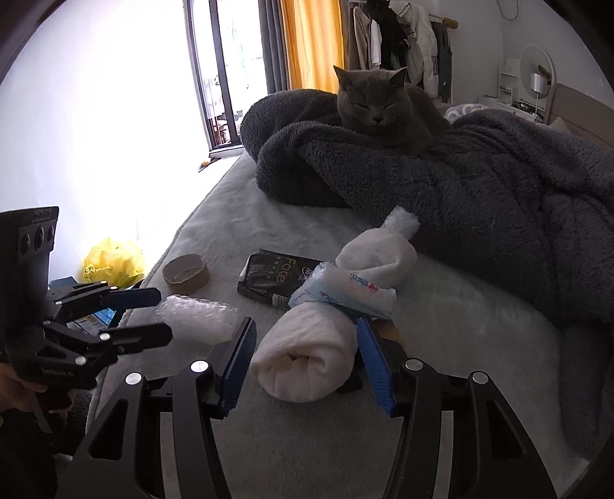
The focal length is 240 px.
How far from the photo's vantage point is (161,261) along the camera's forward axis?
289mm

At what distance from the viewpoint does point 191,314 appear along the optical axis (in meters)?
0.16

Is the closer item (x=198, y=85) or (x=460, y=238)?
(x=460, y=238)

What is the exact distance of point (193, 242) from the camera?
29.3cm

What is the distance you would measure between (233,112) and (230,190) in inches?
82.65

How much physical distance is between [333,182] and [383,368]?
0.798 feet

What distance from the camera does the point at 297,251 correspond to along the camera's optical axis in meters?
0.27

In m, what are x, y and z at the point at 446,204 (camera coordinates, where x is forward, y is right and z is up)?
(0.222, 0.153, 0.060)

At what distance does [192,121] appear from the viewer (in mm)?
1688

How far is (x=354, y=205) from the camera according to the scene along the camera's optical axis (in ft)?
0.92

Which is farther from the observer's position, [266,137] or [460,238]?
[266,137]

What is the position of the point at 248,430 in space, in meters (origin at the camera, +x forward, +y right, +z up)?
(0.122, -0.039, -0.113)

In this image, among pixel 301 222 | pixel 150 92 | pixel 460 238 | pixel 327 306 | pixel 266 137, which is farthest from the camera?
pixel 150 92

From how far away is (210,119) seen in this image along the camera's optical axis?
192.9 cm

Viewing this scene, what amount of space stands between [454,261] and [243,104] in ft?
7.89

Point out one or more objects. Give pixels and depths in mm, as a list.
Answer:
- yellow plastic bag [113,263]: 789 mm
- rolled white sock [303,353]: 116 mm

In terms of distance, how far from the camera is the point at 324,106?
33.2cm

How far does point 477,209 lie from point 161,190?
1739mm
